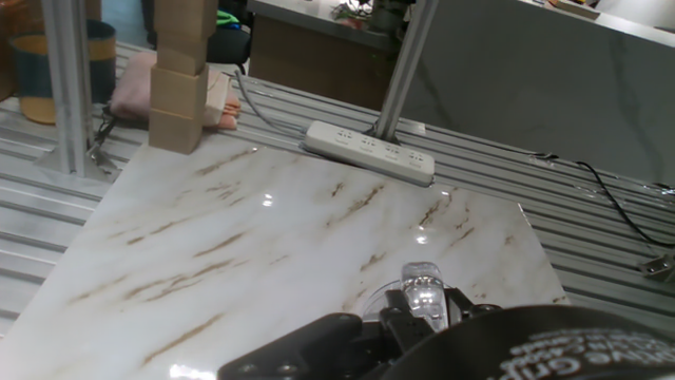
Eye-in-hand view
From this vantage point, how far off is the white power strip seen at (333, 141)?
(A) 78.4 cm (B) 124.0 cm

A

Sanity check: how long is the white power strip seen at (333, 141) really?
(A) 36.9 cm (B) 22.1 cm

B

